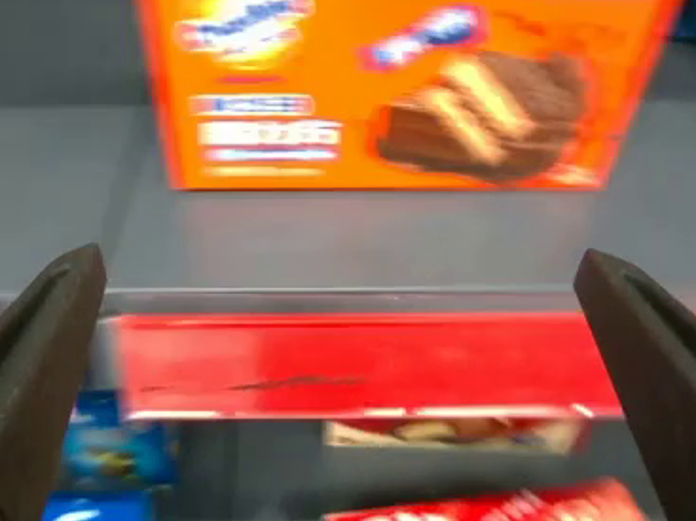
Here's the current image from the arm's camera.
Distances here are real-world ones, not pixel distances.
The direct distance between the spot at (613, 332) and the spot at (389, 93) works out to 14.7 centimetres.
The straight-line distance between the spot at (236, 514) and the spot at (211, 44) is 48.4 centimetres.
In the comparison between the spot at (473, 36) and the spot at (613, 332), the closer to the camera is the spot at (613, 332).
